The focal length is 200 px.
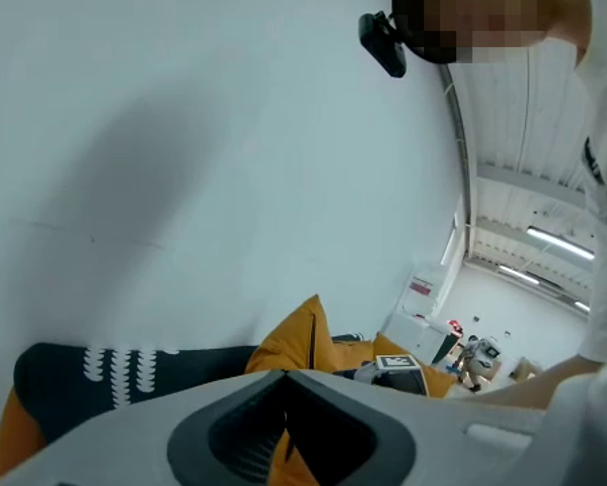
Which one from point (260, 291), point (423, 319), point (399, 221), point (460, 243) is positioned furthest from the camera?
point (460, 243)

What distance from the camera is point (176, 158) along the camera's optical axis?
392 millimetres

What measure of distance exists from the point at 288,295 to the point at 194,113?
630mm

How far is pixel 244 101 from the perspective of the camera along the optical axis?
18.12 inches

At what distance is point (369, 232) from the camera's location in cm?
101.2

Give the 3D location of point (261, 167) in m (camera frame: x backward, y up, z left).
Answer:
(-0.543, 0.209, 0.111)

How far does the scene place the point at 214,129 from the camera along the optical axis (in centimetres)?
43.2

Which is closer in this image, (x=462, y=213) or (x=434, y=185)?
(x=434, y=185)

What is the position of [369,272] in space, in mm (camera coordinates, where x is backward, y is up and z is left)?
(-1131, -163, -378)

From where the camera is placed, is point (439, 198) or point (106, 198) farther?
point (439, 198)

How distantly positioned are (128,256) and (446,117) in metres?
2.37

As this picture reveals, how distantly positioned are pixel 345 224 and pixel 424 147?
0.99 metres

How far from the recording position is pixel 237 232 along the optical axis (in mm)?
538

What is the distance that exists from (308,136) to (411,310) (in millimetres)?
1577

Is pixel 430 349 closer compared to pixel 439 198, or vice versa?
pixel 439 198

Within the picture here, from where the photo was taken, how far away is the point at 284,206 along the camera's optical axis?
24.66 inches

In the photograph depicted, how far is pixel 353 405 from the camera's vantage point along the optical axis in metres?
0.06

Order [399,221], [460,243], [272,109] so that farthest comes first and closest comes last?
[460,243] > [399,221] > [272,109]

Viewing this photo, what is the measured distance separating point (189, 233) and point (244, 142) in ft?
0.89

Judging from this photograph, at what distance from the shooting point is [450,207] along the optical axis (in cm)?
223.8

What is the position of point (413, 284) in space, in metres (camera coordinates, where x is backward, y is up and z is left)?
(-1.601, -0.331, -0.940)

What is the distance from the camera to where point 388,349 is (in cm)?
104.8

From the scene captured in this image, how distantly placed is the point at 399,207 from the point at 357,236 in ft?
1.47
